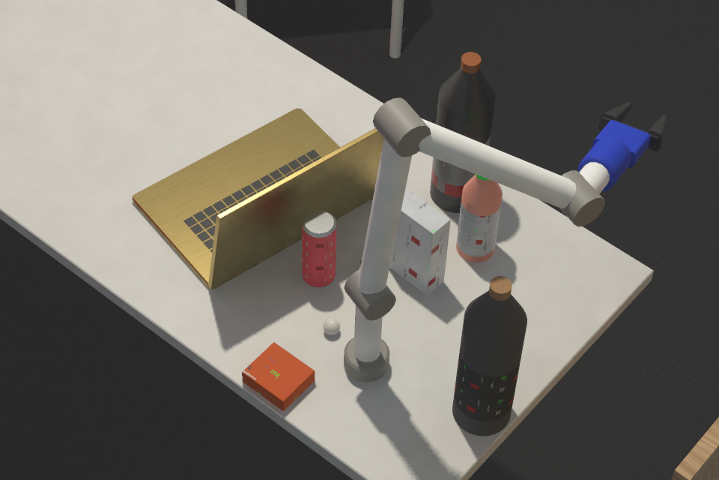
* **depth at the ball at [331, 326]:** 8.3 ft
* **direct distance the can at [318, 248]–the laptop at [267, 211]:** 0.3 ft
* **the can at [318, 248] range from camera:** 8.3 ft
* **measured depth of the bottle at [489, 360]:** 7.5 ft
